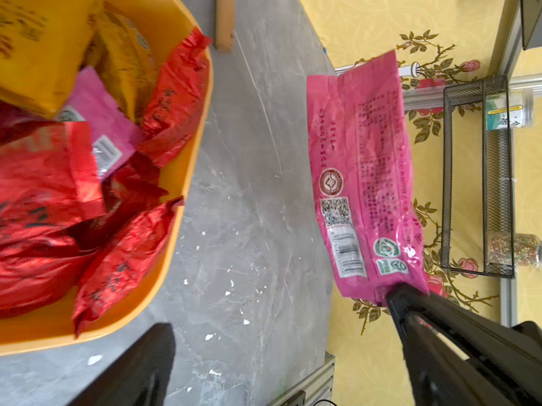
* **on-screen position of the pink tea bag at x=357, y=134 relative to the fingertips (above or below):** Above
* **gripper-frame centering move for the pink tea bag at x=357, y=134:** Right 0.040 meters and up 0.044 meters
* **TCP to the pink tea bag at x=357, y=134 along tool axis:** 0.084 meters
